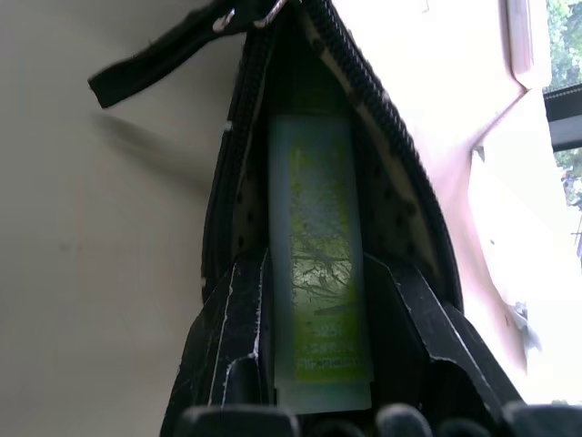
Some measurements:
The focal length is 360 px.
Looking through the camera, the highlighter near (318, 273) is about 3.4 inches away.
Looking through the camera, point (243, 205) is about 3.6 inches away.
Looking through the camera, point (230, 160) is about 3.3 inches away.
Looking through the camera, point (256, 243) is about 3.7 inches away.
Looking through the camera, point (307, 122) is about 3.7 inches away.
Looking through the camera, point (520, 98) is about 16.9 inches away.
